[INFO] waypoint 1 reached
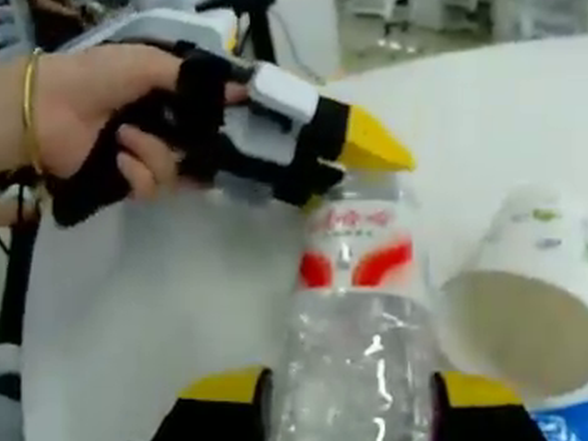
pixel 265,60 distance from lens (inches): 22.5
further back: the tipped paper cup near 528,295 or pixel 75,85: pixel 75,85
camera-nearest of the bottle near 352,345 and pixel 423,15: bottle near 352,345
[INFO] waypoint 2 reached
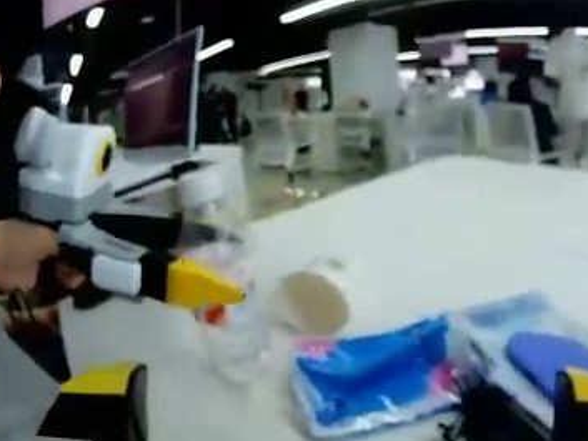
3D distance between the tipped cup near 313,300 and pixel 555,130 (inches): 96.1
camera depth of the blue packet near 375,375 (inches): 9.8
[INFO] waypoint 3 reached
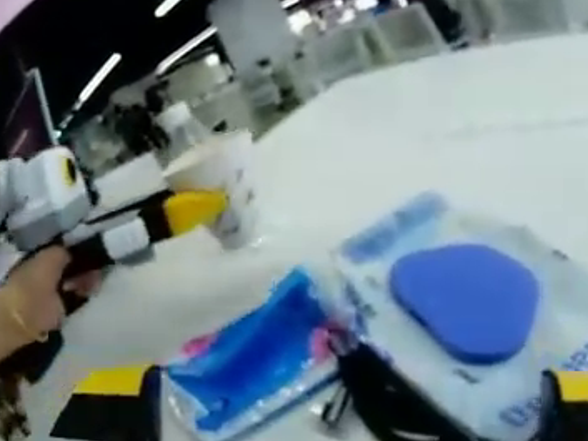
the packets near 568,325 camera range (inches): 4.7
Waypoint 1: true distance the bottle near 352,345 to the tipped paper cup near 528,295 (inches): 2.3
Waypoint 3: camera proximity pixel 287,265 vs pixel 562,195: pixel 562,195
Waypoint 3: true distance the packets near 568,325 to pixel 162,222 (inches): 10.0
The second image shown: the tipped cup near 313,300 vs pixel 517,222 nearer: tipped cup near 313,300
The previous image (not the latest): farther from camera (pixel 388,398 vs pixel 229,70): pixel 229,70
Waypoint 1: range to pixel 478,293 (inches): 4.0
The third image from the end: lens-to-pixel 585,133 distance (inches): 9.9
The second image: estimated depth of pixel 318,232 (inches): 23.7
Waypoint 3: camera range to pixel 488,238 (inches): 8.6
